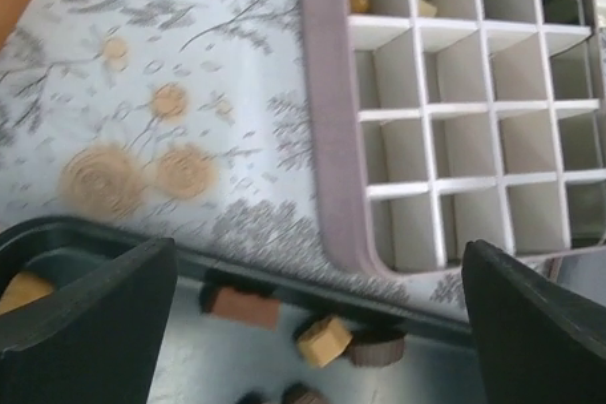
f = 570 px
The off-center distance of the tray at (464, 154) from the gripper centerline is 84 mm to the right.
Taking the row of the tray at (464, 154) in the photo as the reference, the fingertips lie below it.
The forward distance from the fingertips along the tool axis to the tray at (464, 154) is 151 mm.
